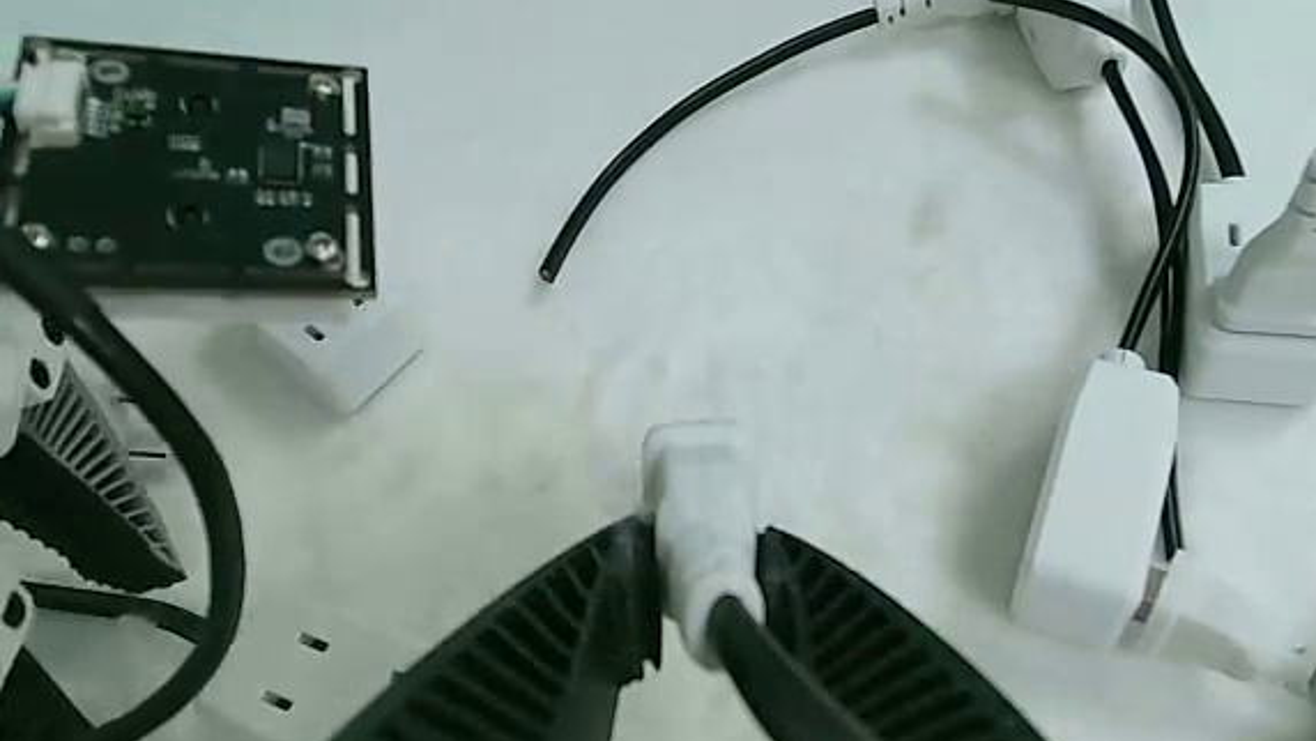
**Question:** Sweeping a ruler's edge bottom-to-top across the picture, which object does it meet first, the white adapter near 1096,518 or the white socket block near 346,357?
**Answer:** the white adapter

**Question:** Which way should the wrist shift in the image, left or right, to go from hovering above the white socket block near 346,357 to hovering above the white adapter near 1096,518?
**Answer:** right

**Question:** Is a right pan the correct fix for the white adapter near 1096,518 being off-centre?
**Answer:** yes

